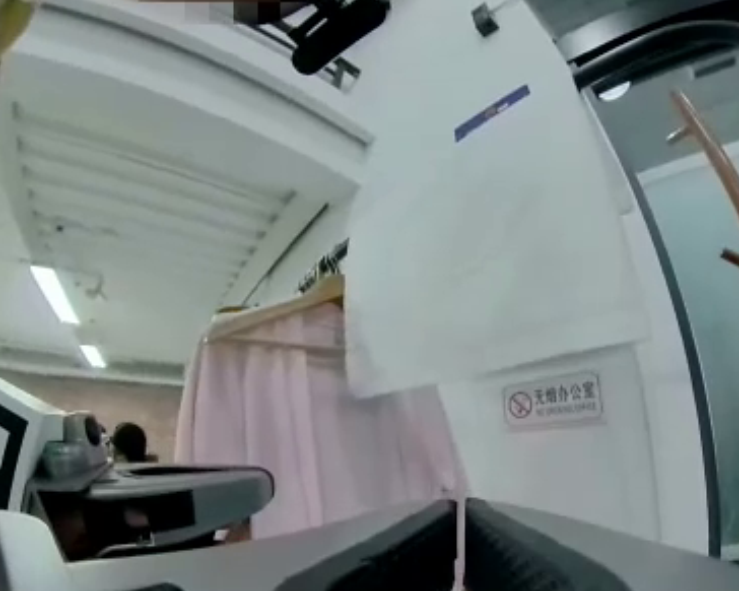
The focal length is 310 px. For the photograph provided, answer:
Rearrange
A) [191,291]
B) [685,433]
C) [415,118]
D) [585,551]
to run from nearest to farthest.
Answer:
[585,551] → [685,433] → [415,118] → [191,291]

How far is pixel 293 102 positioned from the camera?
1.477 metres

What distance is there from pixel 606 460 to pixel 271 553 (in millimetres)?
662

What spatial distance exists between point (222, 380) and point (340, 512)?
0.862 feet

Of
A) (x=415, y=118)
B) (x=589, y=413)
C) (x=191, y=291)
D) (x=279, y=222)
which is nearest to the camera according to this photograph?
(x=589, y=413)

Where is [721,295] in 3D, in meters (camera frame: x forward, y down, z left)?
(0.487, -0.052, -0.930)

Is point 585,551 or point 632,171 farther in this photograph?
point 632,171

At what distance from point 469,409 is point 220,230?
2290 millimetres

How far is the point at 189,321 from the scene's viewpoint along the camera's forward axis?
3989 millimetres

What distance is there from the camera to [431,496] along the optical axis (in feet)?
1.616

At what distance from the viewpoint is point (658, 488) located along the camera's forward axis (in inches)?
12.56

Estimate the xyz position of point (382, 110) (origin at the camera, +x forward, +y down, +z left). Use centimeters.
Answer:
(165.5, -102.7, -2.8)

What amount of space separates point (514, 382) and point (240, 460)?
596 millimetres

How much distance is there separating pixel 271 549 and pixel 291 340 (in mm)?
453

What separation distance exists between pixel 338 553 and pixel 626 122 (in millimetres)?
1454

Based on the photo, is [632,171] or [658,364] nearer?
[658,364]

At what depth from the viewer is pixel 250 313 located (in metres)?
0.490

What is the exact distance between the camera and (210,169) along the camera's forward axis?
6.013 ft

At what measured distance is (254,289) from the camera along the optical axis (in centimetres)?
279.7

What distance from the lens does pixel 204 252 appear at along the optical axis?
8.616 ft

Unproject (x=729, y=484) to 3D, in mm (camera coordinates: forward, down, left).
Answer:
(326, 457, -889)

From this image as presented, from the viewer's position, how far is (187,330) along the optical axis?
166.23 inches

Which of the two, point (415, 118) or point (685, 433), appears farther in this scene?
point (415, 118)
